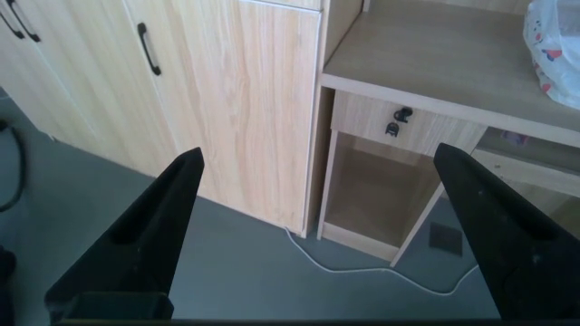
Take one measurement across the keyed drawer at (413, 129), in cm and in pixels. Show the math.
True size ≈ 27.5 cm
Opposite edges: (333, 110), (475, 145)
Size in the image = √((475 - 333)² + (145 - 110)²) = 146 px
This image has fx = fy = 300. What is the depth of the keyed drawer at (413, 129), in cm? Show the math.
Depth = focal length · true size / size in the image = 300 · 27.5 / 146 = 56.5 cm
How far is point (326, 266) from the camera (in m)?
0.988
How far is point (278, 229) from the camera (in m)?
1.062
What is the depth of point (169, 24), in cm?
60.6
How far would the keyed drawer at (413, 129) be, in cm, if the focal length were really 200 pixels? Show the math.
Depth = focal length · true size / size in the image = 200 · 27.5 / 146 = 37.7 cm
